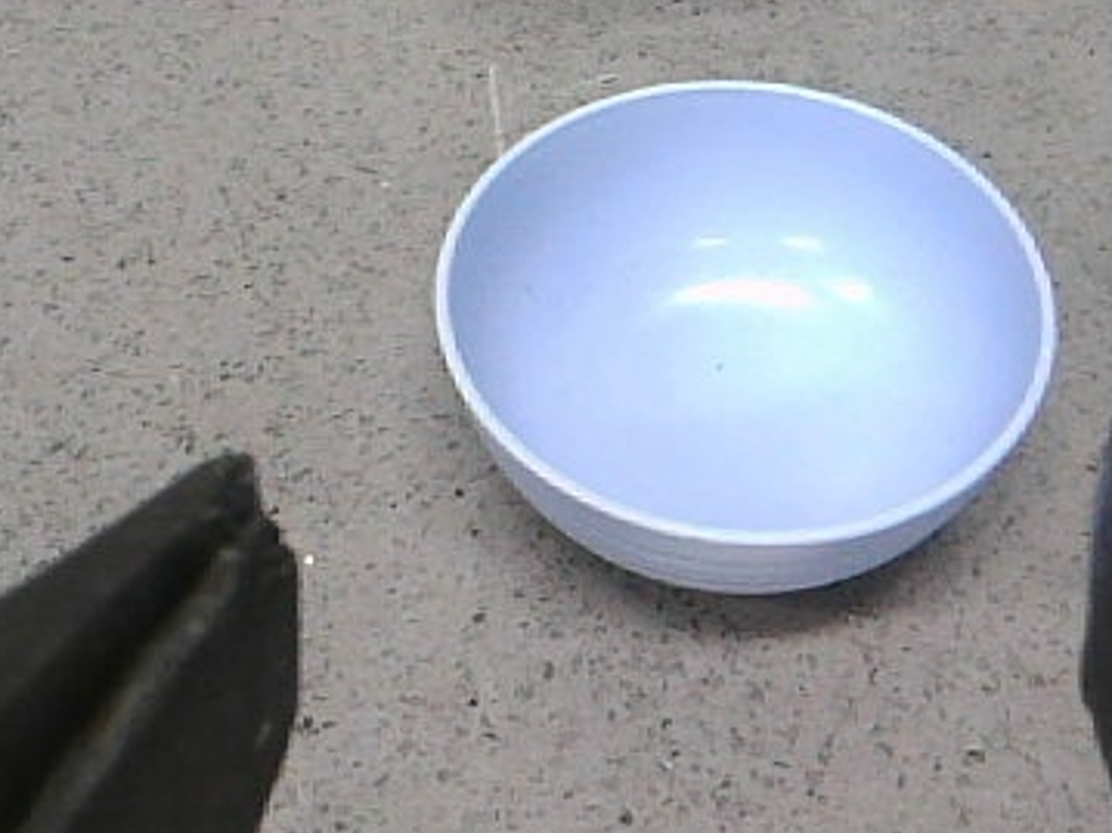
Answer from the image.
[INFO] the blue bowl_width: 5.1 inches
[INFO] the blue bowl distance from viewpoint: 15.1 inches
